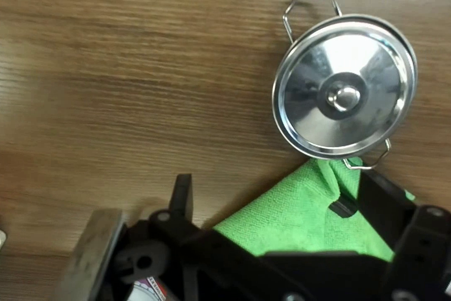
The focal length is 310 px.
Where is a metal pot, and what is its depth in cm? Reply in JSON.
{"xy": [346, 78], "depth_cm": 22.5}
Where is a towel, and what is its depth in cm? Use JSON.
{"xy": [286, 222], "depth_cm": 28.2}
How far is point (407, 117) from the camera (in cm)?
26.1
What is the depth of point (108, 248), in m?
0.095
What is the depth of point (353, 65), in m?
0.222
